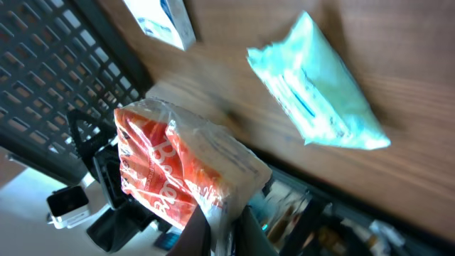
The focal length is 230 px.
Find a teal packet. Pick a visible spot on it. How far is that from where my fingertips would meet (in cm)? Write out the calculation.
Where the fingertips would meet: at (224, 211), depth: about 9.5 cm
Teal packet: at (299, 67), depth: about 17.5 cm
Forward = object depth - fingertip depth = 17.5 - 9.5 = 8.0 cm
Right of the fingertips: about 5.7 cm
Down from the fingertips: about -8.0 cm
Total distance = sqrt(forward^2 + right^2 + down^2) = sqrt(8.0^2 + 5.7^2 + (-8.0)^2) = 12.7 cm
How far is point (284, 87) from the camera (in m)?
0.196
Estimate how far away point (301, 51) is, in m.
0.170
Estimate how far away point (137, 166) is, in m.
0.127
